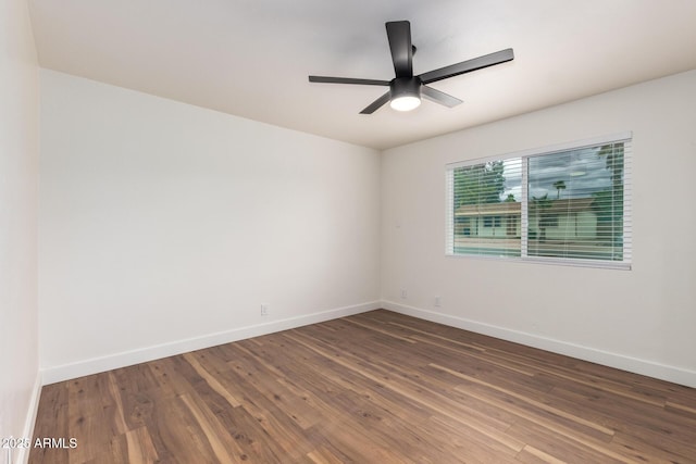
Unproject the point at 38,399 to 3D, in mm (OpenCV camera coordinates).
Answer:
(-2262, 1224, 2373)

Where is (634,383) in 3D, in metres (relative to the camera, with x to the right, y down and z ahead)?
(2.40, 1.27, 2.72)

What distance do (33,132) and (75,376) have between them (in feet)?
6.53

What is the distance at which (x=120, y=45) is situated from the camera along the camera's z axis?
2309 millimetres

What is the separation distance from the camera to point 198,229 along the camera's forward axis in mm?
3445

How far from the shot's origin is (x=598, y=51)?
236cm

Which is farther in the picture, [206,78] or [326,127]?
[326,127]

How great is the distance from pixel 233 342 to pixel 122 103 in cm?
262

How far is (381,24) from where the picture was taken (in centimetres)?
205

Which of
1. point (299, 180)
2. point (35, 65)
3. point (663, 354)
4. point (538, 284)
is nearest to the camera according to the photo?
point (35, 65)

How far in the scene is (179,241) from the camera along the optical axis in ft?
10.9

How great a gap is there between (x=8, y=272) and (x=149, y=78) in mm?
2046

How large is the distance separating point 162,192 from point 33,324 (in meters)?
1.45

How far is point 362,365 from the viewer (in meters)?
3.05

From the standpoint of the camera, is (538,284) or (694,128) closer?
(694,128)

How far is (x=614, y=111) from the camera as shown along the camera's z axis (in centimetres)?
303

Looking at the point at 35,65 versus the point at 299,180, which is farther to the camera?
the point at 299,180

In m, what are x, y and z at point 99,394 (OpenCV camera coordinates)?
(-1.90, 1.25, 2.49)

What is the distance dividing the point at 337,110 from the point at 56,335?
3.27m

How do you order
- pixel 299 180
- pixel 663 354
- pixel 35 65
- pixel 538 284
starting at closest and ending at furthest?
pixel 35 65
pixel 663 354
pixel 538 284
pixel 299 180

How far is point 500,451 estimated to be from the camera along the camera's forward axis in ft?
6.16

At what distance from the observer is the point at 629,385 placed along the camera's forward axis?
8.79 ft

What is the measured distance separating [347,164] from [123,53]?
9.78ft
